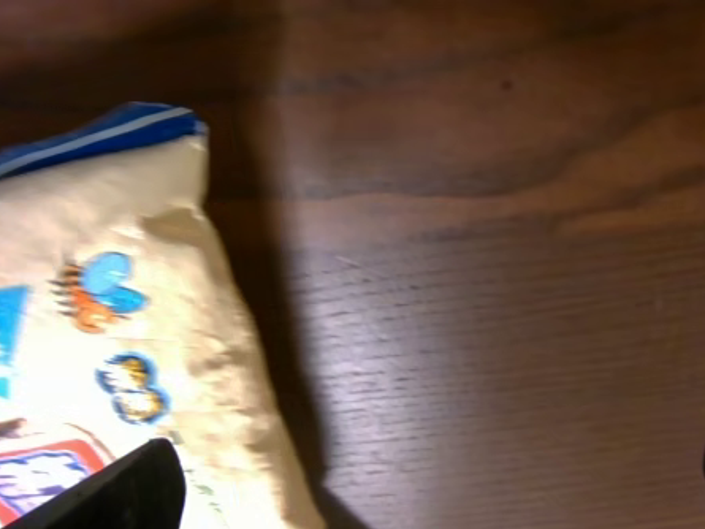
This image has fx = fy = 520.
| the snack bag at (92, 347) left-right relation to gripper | left |
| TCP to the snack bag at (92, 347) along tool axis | 0.029 m |
